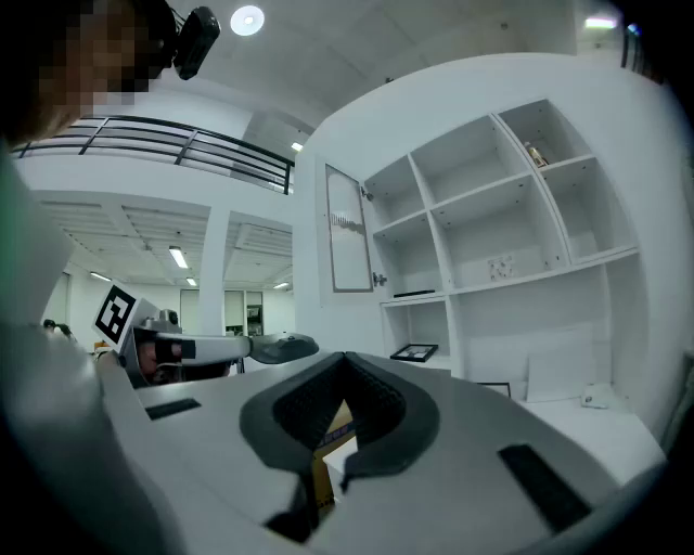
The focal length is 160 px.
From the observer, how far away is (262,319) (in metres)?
5.87

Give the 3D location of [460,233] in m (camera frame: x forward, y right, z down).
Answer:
(0.674, 0.530, -0.188)

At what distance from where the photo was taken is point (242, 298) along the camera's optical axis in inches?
229.47

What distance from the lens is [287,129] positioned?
3384mm

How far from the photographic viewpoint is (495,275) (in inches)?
18.56

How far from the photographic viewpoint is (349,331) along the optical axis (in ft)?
3.71

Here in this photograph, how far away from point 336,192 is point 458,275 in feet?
2.15

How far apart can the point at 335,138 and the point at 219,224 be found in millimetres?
1557

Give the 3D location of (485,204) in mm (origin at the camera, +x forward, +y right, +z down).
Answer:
(499, 533, -268)

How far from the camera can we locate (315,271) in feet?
5.06

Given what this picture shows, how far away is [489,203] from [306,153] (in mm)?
2470

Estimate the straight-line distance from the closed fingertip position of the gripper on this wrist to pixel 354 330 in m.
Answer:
1.05

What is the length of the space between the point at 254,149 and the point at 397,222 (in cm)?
275.3

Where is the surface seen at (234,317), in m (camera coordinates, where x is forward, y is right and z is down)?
(5.504, -4.349, 1.683)

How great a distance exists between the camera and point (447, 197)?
0.71 m

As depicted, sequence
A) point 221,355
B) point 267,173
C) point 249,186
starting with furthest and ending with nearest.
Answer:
point 267,173 > point 249,186 > point 221,355

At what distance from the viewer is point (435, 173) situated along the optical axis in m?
0.73

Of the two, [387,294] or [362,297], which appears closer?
[362,297]

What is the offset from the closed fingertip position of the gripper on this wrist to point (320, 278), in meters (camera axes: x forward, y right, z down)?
(0.401, -0.078, -0.039)

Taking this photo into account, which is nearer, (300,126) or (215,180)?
(215,180)

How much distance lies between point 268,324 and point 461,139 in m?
6.86

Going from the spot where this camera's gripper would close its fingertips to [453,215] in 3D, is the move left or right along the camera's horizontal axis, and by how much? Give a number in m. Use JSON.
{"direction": "right", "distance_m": 0.446}

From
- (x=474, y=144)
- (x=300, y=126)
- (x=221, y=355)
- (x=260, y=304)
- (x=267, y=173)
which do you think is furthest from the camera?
(x=260, y=304)

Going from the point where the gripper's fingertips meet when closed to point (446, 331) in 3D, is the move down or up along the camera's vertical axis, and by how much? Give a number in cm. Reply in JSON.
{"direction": "down", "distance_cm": 21.7}

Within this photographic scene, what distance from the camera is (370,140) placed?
111.9 centimetres

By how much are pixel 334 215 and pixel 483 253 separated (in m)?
0.66

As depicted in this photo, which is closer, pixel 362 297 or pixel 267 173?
pixel 362 297
